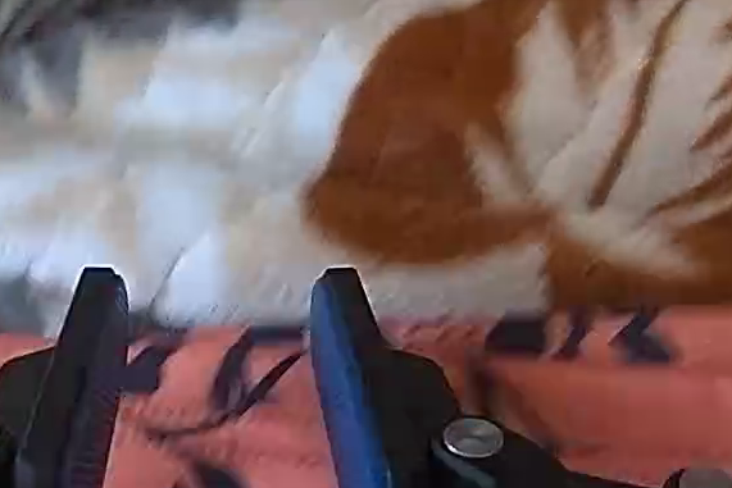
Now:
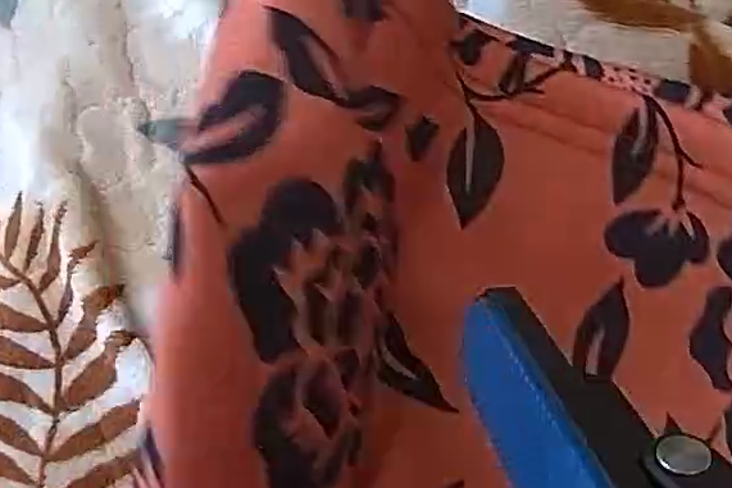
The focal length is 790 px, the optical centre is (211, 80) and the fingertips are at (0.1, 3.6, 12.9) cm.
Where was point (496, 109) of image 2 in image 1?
[218, 441]
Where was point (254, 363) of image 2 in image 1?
out of view
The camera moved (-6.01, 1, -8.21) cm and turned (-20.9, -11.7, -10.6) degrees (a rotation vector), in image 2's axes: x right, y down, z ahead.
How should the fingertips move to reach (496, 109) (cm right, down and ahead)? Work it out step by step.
Same point in image 1: (218, 441)
Lens distortion: too large to triangulate
Estimated depth ~ 21.3 cm
Right of the camera ~ 8.1 cm
Down from the camera ~ 0.8 cm
From the fingertips = (right, down, depth) - fingertips = (8.1, 0.8, 21.3) - (0.1, 3.6, 12.9) = (8.0, -2.8, 8.4) cm
Would closing now pinch that exact spot? no
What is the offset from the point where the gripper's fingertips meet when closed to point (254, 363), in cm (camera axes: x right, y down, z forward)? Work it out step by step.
Same point in image 1: out of view, so can't triangulate
Estimated depth ~ 15.9 cm
Right of the camera ~ 0.9 cm
Down from the camera ~ 6.0 cm
From the fingertips = (right, down, depth) - fingertips = (0.9, 6.0, 15.9) - (0.1, 3.6, 12.9) = (0.8, 2.4, 3.0) cm
Would closing now pinch that exact spot? no
